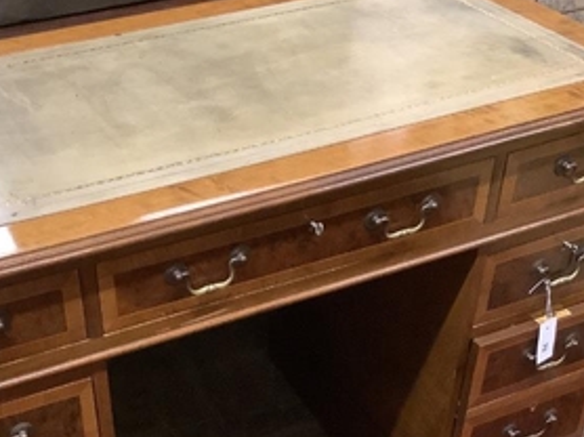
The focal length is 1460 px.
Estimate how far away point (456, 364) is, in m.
2.016
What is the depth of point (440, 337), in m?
2.035
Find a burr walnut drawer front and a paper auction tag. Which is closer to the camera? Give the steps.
Burr walnut drawer front: at (293, 244), depth ≈ 173.0 cm
Paper auction tag: at (547, 330), depth ≈ 199.8 cm
Compare the depths: 173.0 < 199.8
Answer: burr walnut drawer front
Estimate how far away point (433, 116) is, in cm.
178.3
